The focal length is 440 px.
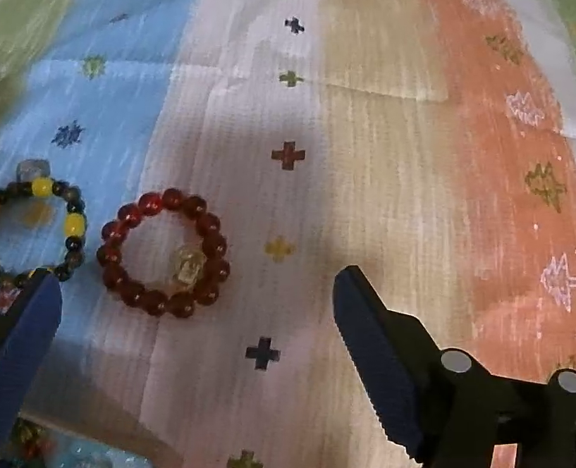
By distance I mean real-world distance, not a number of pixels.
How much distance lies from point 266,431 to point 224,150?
0.158 m

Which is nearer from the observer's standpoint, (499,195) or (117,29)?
(499,195)

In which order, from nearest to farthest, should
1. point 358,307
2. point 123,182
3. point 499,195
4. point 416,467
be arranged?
point 358,307 < point 416,467 < point 123,182 < point 499,195

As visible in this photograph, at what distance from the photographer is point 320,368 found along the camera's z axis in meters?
0.206

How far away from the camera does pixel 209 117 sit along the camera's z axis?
260 millimetres

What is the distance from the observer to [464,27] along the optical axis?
0.330 metres

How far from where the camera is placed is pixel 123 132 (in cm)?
25.1

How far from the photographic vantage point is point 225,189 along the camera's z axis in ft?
0.792

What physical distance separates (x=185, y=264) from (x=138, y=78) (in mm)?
139

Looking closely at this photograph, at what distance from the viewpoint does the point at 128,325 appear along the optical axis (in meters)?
0.206

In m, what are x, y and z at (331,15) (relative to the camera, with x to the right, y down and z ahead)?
(0.040, -0.169, 0.311)

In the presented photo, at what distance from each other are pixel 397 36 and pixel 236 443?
0.984ft

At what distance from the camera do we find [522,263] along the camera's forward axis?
0.244 meters

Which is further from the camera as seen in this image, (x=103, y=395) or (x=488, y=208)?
(x=488, y=208)

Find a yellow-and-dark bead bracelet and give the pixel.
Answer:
(27, 230)

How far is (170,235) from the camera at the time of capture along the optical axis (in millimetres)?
226

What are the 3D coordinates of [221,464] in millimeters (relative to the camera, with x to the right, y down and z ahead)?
(-26, 109, 183)

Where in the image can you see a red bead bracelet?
(163, 262)

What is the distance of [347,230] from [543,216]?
0.145 meters
